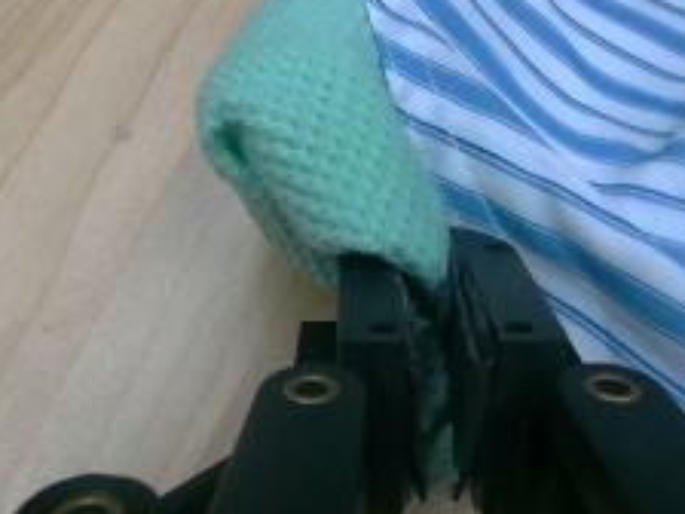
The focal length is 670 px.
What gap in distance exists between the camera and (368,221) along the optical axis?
0.093m

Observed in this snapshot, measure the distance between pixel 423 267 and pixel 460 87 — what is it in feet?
0.134

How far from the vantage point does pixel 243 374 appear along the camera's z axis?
11.1 centimetres

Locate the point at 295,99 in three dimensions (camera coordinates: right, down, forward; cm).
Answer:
(-0.7, -2.3, 9.8)

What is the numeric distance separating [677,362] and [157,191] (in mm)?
95

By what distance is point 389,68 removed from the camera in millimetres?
114

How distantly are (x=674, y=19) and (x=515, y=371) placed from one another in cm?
11.4

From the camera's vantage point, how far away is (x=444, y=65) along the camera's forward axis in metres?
0.120

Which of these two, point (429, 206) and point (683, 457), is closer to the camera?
point (683, 457)

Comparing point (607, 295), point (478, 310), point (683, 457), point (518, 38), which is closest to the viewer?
point (683, 457)

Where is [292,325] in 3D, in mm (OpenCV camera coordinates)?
(-9, 12, 115)

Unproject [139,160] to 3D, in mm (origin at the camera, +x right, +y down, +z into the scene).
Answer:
(-39, -18, 130)

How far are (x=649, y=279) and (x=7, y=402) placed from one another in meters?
0.105

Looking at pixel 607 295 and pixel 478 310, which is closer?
pixel 478 310

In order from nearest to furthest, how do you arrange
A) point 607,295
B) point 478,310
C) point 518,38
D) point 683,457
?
point 683,457
point 478,310
point 607,295
point 518,38

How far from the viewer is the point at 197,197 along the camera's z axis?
0.416ft

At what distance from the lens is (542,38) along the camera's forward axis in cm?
14.1

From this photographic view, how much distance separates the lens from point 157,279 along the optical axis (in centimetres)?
11.9

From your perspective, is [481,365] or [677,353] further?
[677,353]

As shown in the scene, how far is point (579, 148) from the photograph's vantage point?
124 millimetres

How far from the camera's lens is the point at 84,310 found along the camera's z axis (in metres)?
0.117

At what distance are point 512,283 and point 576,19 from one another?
0.279 ft

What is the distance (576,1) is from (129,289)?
0.372 feet
